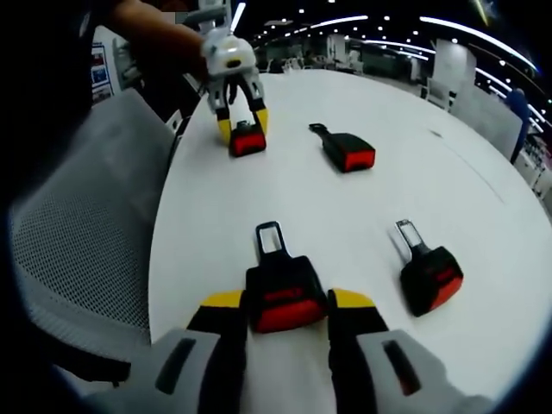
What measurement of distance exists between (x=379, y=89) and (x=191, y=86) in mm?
1027

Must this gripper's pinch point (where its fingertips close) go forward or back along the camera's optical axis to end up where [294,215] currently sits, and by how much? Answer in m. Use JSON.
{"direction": "forward", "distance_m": 0.049}

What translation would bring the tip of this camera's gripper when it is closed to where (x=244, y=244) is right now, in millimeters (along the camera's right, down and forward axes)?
(-36, -34, 30)

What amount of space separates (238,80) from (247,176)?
7.53 inches

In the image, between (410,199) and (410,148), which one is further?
(410,148)

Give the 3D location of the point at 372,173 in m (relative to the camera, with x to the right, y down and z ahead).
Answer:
(0.116, -0.049, 0.210)

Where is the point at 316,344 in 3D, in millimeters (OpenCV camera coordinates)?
(23, 88, 97)

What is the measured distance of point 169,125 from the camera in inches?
24.52

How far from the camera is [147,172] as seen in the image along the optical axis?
0.785ft

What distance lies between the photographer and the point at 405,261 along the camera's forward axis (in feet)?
0.423

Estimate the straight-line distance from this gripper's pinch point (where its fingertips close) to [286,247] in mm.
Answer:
41

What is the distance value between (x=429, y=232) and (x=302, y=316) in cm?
15.7

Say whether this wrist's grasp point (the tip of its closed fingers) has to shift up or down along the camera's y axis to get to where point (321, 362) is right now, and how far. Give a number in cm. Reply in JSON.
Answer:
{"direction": "down", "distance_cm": 3.7}

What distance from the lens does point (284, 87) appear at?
24.91 inches

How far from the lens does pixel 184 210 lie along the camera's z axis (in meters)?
0.190

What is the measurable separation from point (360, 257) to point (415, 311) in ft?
0.222

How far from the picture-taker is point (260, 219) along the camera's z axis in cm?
17.3

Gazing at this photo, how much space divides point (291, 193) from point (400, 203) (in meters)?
0.124

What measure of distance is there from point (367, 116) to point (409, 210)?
311 millimetres

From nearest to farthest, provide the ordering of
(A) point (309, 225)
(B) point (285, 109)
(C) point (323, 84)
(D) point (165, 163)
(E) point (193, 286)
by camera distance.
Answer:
1. (E) point (193, 286)
2. (A) point (309, 225)
3. (D) point (165, 163)
4. (B) point (285, 109)
5. (C) point (323, 84)

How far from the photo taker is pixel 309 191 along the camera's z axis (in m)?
0.195

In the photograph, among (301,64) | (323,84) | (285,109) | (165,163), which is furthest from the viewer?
(301,64)

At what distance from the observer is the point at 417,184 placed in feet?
0.635

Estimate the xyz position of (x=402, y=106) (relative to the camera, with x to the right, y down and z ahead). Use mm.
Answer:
(418, -366, 450)

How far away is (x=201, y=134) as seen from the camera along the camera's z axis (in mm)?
344

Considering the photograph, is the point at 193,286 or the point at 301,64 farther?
the point at 301,64

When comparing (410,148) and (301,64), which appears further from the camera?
(301,64)
